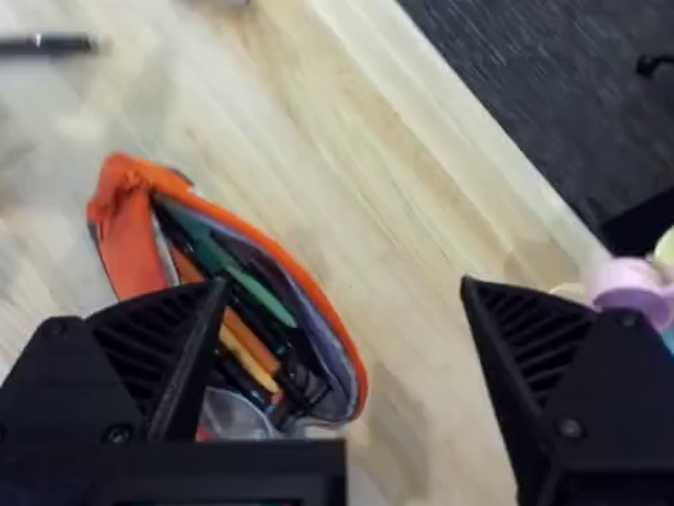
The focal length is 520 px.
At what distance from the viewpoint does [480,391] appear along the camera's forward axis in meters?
0.414

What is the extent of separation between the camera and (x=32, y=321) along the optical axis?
34.5 centimetres

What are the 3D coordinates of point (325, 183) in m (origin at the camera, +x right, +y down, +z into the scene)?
(-0.010, -0.059, 0.437)

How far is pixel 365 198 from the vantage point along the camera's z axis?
1.454ft

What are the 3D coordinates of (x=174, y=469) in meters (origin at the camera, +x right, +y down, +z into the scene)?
(-0.029, 0.039, 0.094)

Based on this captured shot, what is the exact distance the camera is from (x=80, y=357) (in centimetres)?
13.1

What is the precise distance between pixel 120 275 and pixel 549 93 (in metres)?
1.872

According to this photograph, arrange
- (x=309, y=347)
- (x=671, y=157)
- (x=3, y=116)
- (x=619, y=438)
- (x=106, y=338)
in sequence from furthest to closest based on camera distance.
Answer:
(x=671, y=157) → (x=3, y=116) → (x=309, y=347) → (x=106, y=338) → (x=619, y=438)

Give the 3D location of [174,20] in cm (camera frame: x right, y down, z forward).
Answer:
(-14.0, -20.0, 44.6)

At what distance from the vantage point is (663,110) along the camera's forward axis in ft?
6.495

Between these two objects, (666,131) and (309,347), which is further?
(666,131)

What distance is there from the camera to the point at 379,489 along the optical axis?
0.370 meters

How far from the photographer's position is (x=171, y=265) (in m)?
0.293

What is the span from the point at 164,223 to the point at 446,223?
0.779ft

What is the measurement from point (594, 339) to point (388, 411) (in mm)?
274

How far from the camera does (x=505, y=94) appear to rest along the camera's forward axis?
5.880 ft

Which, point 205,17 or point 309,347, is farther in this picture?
point 205,17

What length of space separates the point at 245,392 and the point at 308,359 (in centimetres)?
4.7

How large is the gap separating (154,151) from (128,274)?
0.141 meters

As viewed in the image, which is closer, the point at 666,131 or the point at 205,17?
the point at 205,17

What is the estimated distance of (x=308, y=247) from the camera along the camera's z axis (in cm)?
41.4

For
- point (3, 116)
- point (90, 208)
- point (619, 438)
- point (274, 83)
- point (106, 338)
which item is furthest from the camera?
point (274, 83)
